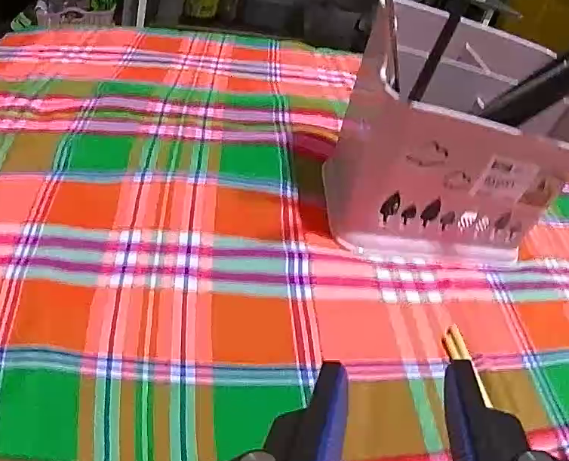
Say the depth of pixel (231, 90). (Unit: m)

0.428 m

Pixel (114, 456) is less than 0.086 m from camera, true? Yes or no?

No

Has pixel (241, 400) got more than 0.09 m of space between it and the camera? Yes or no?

Yes

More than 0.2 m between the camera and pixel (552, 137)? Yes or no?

Yes

